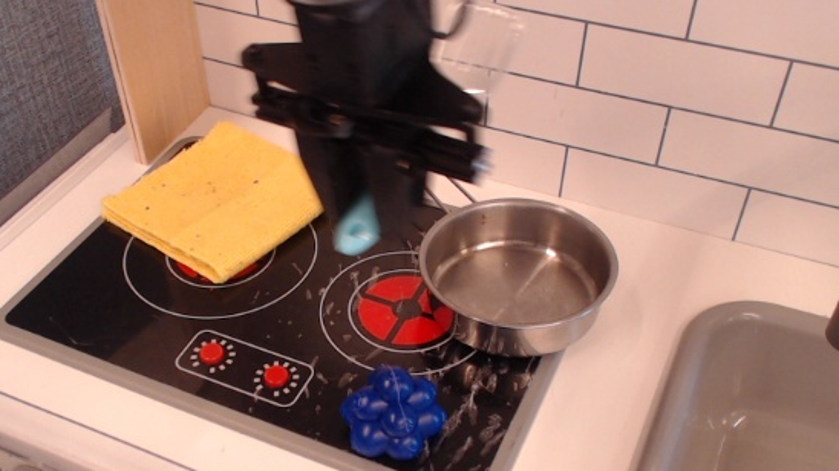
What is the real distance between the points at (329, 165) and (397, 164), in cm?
3.9
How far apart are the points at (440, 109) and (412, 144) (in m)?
0.021
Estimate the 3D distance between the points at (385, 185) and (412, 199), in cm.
3.0
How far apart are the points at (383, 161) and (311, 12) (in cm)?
6.3
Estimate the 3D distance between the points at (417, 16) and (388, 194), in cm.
6.5
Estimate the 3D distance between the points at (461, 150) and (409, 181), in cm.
2.5
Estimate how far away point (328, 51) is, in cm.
31.8
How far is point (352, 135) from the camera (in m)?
0.354
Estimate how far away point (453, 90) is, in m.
0.329
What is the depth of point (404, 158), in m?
0.338
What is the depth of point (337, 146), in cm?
36.6
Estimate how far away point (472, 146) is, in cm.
32.9
